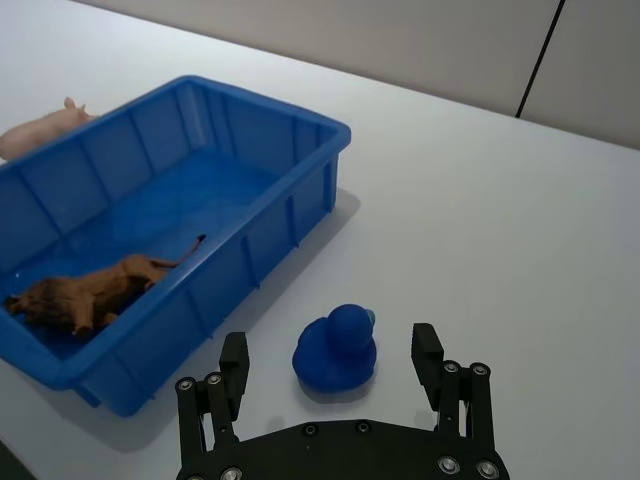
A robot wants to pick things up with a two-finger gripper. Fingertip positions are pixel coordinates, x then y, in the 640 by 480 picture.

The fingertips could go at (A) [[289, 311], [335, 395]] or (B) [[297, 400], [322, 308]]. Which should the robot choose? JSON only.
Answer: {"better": "B", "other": "slips"}

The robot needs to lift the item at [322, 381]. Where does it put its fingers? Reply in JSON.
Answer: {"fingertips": [[274, 367], [392, 344]]}

